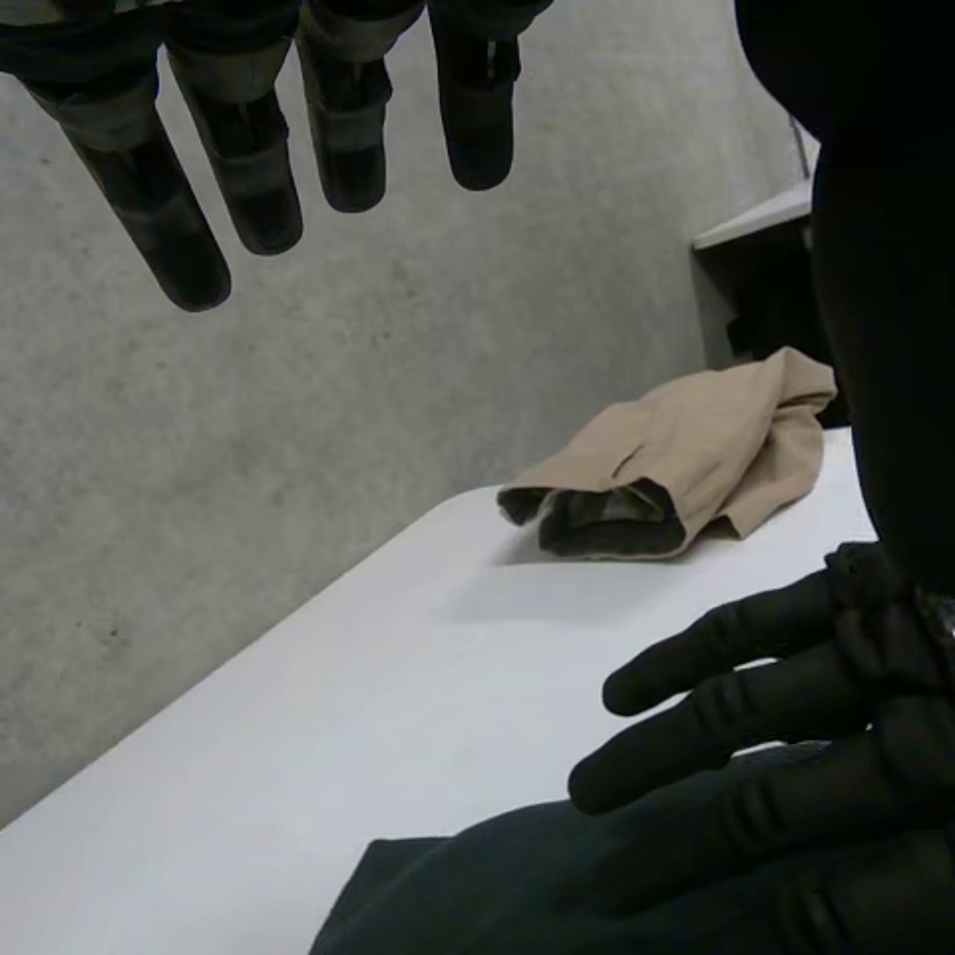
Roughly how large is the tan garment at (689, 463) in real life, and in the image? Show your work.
Real size ≈ 25.9 cm
Edges: (508, 514), (818, 427)
Size in the image = √((818 - 508)² + (514 - 427)²) = 322 px
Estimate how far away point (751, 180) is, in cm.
207.6
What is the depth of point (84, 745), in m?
0.604
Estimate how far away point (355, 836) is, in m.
0.392
